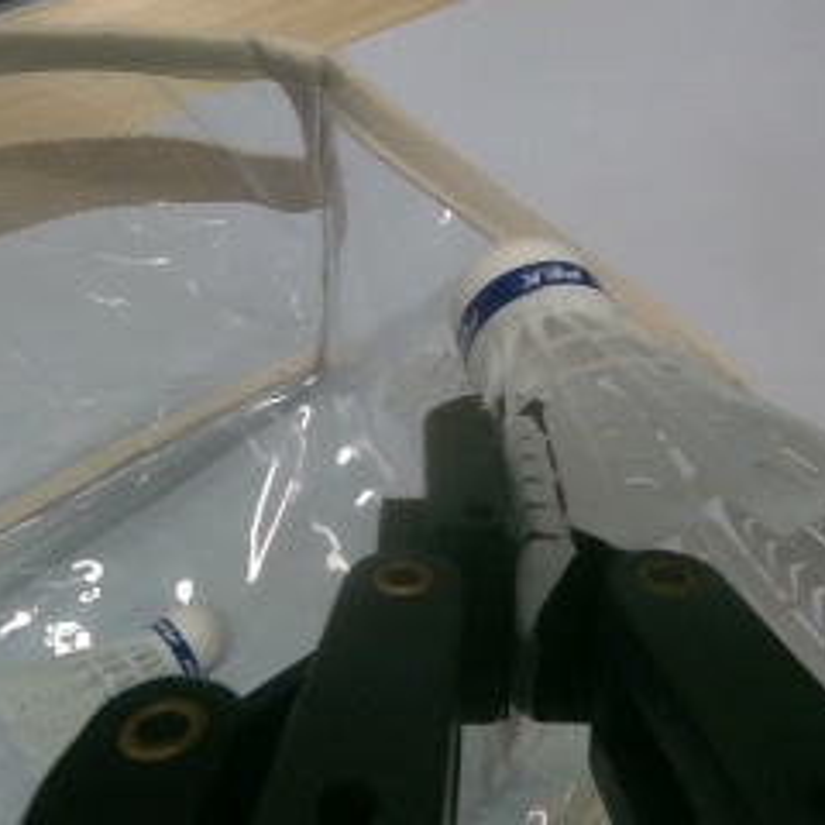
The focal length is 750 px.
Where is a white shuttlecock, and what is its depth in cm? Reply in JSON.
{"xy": [46, 696], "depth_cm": 29.0}
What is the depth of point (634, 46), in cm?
45.2
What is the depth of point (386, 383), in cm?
35.2
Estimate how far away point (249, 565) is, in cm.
31.8
